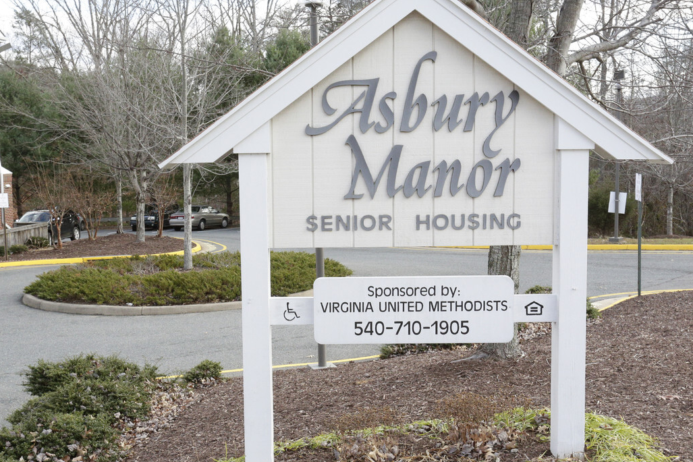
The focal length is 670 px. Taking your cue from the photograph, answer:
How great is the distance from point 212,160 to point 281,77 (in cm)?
66

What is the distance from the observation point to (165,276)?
13325 millimetres

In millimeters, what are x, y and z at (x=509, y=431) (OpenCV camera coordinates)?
(1087, 1335, 4468)

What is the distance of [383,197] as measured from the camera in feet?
14.0

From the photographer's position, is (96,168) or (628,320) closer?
(628,320)

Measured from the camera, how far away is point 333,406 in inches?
225

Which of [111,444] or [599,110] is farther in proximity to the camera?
[111,444]

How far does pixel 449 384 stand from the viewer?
19.6ft

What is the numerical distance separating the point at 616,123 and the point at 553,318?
1.26m

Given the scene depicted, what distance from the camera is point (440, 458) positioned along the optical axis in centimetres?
416

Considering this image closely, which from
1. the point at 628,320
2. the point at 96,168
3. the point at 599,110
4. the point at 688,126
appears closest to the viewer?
the point at 599,110

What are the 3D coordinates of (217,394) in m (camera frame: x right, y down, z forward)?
(-1.32, 1.67, 6.83)

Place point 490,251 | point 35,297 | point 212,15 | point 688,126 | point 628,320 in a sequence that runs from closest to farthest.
1. point 490,251
2. point 628,320
3. point 35,297
4. point 212,15
5. point 688,126

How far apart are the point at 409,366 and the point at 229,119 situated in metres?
3.94

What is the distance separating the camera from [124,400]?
6016mm

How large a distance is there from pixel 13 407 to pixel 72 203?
19388 millimetres

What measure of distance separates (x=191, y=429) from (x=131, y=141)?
51.0 feet

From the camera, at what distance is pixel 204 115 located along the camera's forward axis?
17.0 metres

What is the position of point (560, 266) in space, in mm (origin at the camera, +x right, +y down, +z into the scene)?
(1331, 219, 4201)

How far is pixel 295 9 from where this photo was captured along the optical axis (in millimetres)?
19580

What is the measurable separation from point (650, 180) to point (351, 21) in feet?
93.5

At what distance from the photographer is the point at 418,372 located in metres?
6.61
